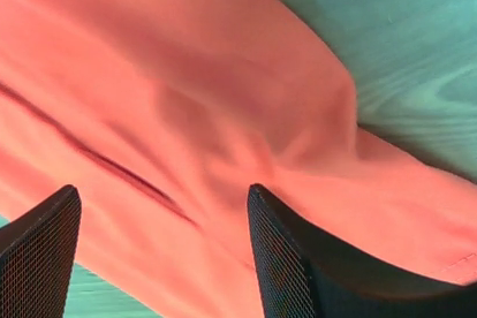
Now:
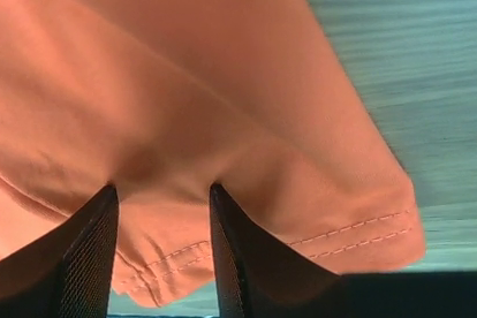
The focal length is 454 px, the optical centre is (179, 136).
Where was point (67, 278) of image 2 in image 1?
on the gripper
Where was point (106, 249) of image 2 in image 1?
on the gripper
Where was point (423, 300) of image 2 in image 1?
on the gripper
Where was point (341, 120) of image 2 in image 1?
[403, 200]
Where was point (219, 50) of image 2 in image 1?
[323, 162]
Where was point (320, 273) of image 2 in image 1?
on the gripper
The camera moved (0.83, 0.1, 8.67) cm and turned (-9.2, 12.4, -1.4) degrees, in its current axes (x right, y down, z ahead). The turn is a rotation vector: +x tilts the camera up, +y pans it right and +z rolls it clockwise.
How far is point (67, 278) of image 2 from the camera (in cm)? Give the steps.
In image 1: it moves with the camera, so can't triangulate
Depth by eye ≈ 8.3 cm
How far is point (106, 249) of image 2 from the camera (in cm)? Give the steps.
In image 1: it moves with the camera, so can't triangulate
Depth by eye ≈ 12.3 cm
